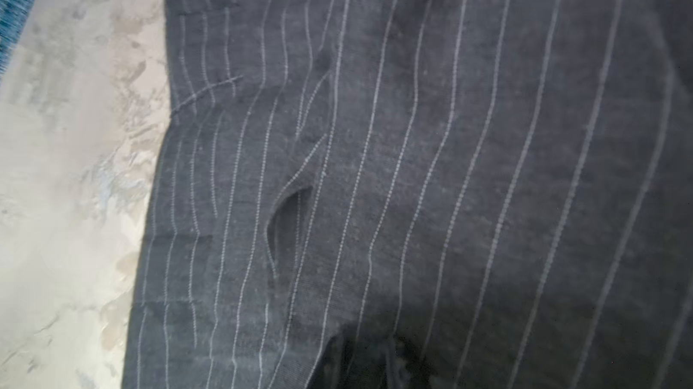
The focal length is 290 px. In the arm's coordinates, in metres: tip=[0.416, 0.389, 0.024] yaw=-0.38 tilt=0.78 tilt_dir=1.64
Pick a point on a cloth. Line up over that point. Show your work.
Cloth: at (455, 161)
Spot straight below the gripper: (362, 358)
Gap right in the picture ≈ 0.034 m
Gap up in the picture ≈ 0.056 m
Picture right, in the arm's axes = (cos(yaw), sin(yaw)) = (cos(-0.38), sin(-0.38)) = (0.929, -0.371)
Picture up, in the arm's axes = (-sin(yaw), cos(yaw)) = (0.371, 0.929)
Move = gap right × picture right + gap up × picture up = 0.034 × (0.929, -0.371) + 0.056 × (0.371, 0.929) = (0.052, 0.039) m
Target = tip + move = (0.416, 0.389) + (0.052, 0.039) = (0.468, 0.428) m
Length of the move = √(0.052² + 0.039²) = 0.065 m
Lined up before the move (within 0.02 m)? 0.065 ≥ 0.02, so no
